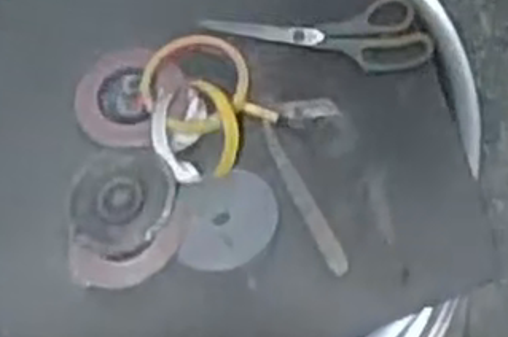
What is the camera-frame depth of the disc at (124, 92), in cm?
89.6
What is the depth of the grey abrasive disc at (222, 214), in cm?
85.1
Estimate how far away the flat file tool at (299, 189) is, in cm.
86.4
